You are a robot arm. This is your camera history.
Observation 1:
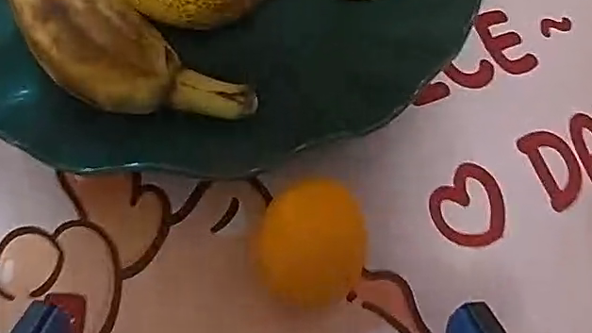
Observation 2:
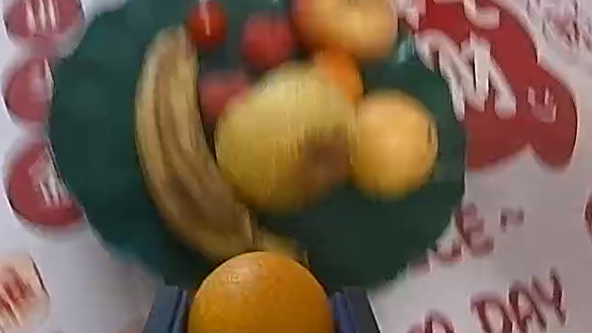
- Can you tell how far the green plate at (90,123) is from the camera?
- 12 inches
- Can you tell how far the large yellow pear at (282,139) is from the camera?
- 10 inches
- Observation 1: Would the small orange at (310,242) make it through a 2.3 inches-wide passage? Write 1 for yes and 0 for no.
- 1
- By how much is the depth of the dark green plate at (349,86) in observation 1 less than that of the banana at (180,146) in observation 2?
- 4 inches
